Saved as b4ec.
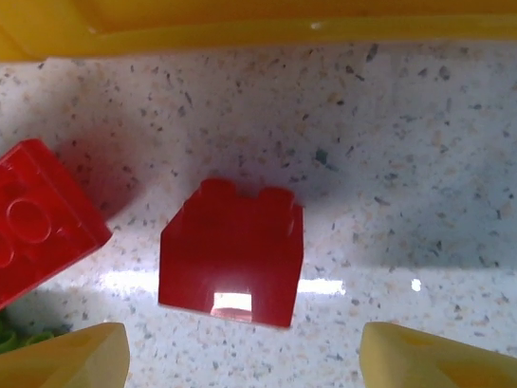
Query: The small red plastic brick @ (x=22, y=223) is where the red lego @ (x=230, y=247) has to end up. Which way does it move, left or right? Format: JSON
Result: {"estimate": "left"}
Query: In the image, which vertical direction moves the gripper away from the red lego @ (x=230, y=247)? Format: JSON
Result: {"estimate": "down"}
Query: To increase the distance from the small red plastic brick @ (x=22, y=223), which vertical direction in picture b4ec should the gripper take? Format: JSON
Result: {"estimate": "down"}
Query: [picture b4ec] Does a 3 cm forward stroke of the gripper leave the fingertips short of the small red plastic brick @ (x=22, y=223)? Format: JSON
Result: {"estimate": false}
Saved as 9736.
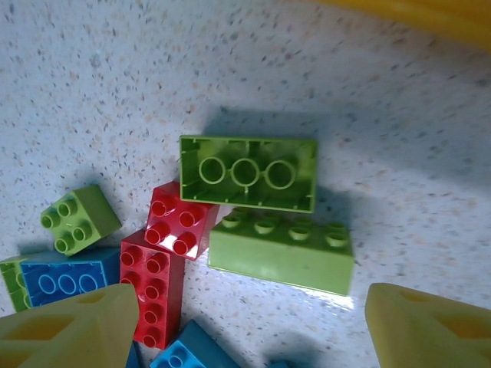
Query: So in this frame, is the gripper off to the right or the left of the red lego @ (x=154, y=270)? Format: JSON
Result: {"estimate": "right"}
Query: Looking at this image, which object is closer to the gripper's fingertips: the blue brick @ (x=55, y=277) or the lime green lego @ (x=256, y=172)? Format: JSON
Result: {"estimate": "lime green lego"}
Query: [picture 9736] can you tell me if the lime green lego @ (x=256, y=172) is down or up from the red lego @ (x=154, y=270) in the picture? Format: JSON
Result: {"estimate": "up"}
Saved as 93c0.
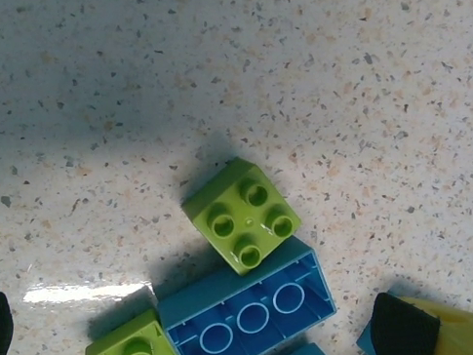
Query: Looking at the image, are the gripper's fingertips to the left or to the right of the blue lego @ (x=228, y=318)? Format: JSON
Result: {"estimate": "left"}
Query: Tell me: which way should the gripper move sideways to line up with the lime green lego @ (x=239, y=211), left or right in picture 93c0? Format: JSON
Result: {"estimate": "right"}
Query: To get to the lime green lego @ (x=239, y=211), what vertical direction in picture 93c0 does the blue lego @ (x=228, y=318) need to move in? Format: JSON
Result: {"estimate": "up"}
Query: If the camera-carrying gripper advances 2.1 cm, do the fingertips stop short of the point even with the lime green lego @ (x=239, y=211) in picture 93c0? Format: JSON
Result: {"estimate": true}
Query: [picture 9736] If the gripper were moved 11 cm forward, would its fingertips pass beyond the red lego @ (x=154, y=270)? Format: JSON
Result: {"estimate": true}
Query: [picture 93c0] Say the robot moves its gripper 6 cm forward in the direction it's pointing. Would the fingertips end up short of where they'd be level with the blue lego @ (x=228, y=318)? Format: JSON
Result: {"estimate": false}
